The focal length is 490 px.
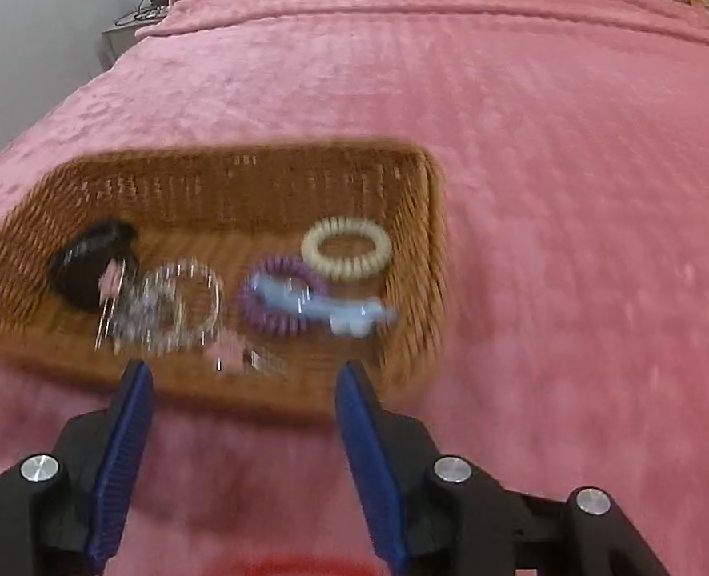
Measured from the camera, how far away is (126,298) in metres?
0.261

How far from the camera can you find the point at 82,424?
86 millimetres

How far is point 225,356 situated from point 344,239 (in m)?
0.117

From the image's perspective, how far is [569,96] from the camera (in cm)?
50.3

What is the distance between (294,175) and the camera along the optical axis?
1.052 feet

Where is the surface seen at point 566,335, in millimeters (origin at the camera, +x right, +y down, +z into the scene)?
(126, 29, 271)

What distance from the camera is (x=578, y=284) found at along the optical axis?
29.8 cm

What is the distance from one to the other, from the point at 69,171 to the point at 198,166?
0.375ft

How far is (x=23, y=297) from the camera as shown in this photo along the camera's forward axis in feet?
0.938

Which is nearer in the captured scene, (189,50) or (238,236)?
(238,236)

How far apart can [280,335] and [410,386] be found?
10.0 centimetres

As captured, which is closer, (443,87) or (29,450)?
(29,450)

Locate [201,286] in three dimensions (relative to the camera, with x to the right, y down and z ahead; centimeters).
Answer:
(-9.1, 0.0, 28.6)

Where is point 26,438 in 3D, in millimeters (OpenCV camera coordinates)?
(-182, 91, 229)

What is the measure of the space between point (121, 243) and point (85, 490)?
0.232 meters

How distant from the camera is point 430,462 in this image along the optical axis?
0.088 m

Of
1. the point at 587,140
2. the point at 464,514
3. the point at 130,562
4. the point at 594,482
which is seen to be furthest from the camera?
the point at 587,140

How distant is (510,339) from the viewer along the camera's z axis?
273 millimetres

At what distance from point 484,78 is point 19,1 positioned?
1437 mm

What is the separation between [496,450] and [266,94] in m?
0.477

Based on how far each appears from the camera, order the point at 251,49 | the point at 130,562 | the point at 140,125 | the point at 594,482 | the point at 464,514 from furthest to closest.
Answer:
the point at 251,49 → the point at 140,125 → the point at 594,482 → the point at 130,562 → the point at 464,514

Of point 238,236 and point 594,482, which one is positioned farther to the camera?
point 238,236

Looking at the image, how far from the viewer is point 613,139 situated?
429mm
